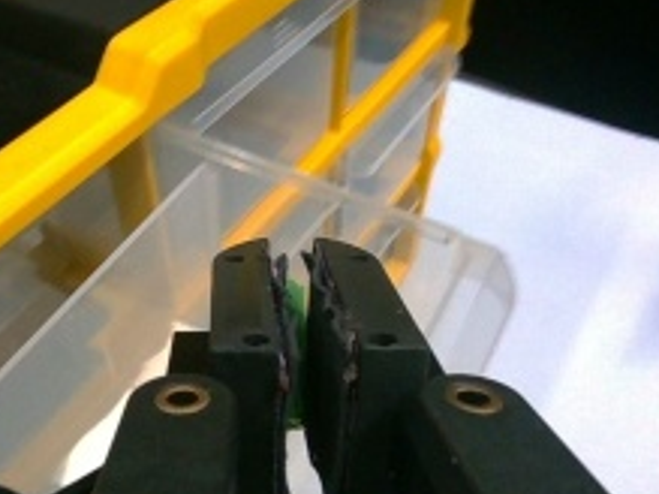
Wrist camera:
> please estimate depth for the surface at (x=549, y=131)
681 mm
> Which is nearer to us in this shot, the surface at (x=648, y=158) or the surface at (x=488, y=43)?
the surface at (x=648, y=158)
> Depth order question: does the surface at (x=485, y=239) come after the surface at (x=455, y=88) going away from the camera? Answer yes or no.
no
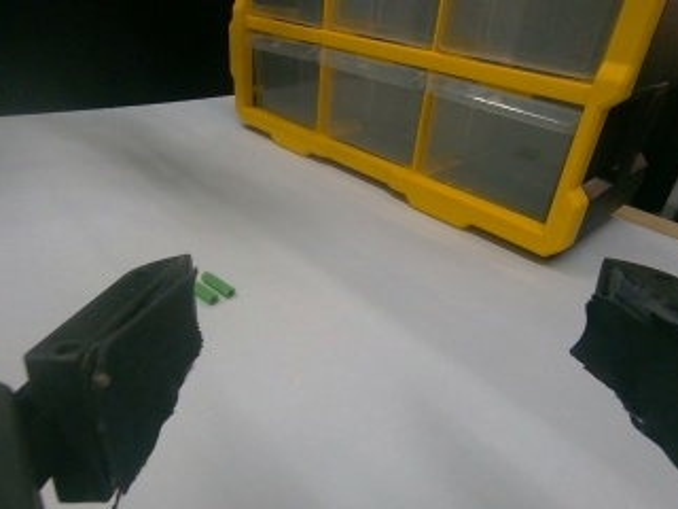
> please estimate depth for the surface at (x=361, y=378)
217 mm
> Which is nearer to us in this shot, the surface at (x=405, y=162) or the surface at (x=505, y=382)?
the surface at (x=505, y=382)
> Depth order question: does the surface at (x=469, y=374) come after the surface at (x=185, y=276) going away from the camera? Answer yes or no.
yes
